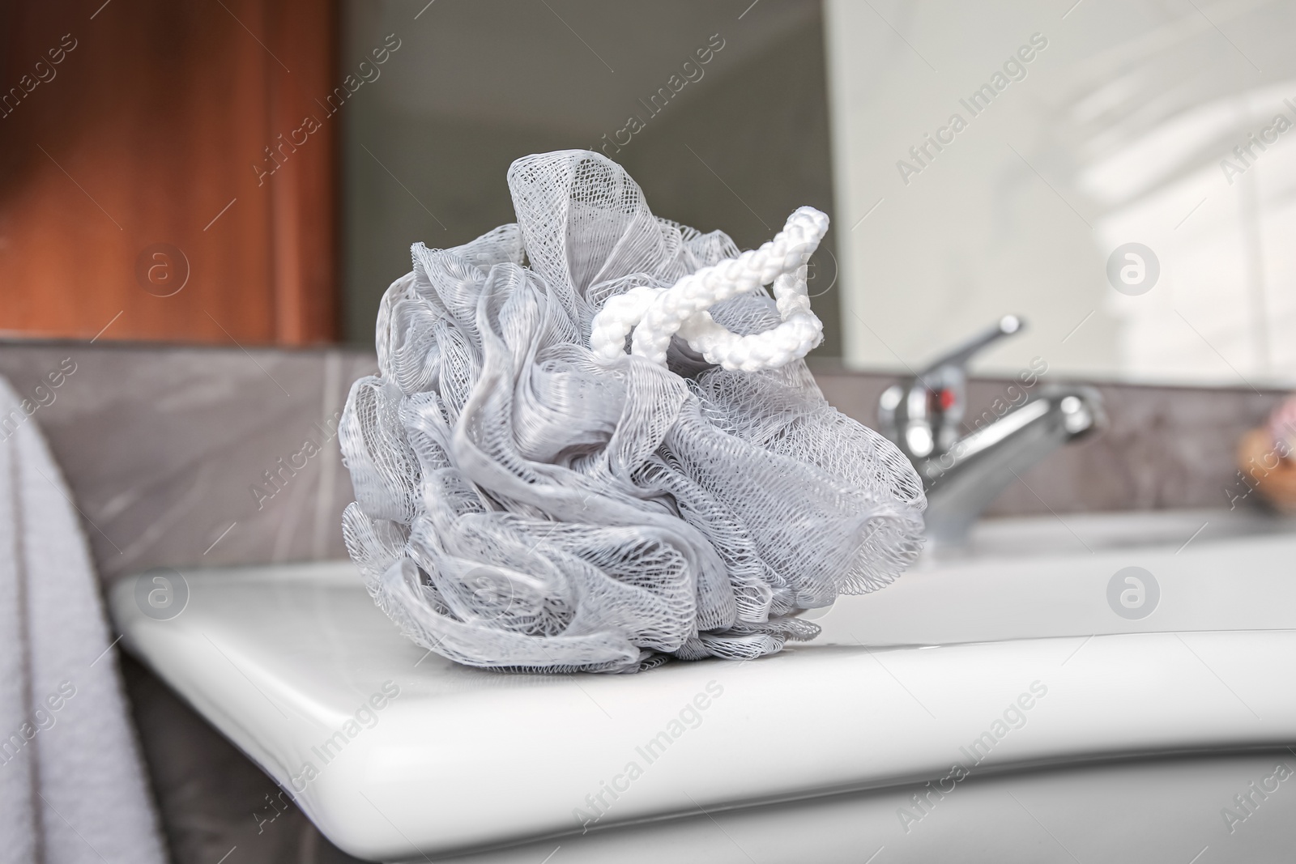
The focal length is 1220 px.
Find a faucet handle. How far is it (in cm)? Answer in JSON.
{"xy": [936, 397], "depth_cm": 52.3}
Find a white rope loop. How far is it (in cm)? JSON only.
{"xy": [714, 291], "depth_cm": 24.2}
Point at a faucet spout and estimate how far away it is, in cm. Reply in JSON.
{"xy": [984, 447], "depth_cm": 51.0}
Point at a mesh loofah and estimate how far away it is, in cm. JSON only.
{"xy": [609, 440], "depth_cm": 24.5}
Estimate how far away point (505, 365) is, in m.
0.238
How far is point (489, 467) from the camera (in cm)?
23.4
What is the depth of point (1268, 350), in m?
0.715
